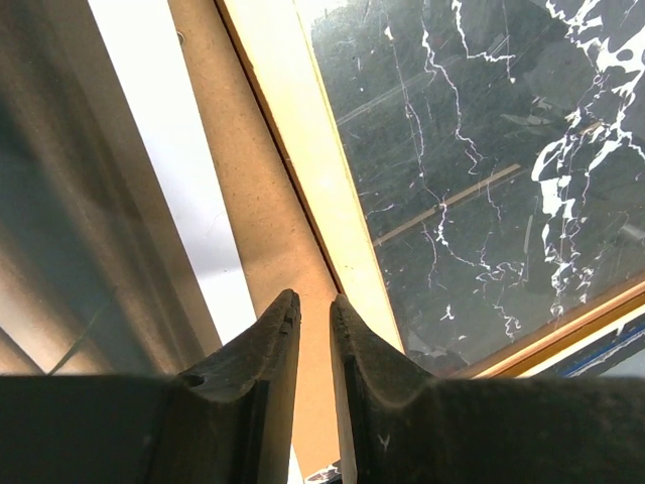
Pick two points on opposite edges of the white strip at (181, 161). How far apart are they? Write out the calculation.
Real span ≈ 1.7 cm
Opposite edges: (155, 172), (209, 151)
Span in the image = √((209 − 155)² + (172 − 151)²) = 58 px
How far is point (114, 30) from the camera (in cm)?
10.2
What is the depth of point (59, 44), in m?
0.100
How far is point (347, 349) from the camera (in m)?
0.093
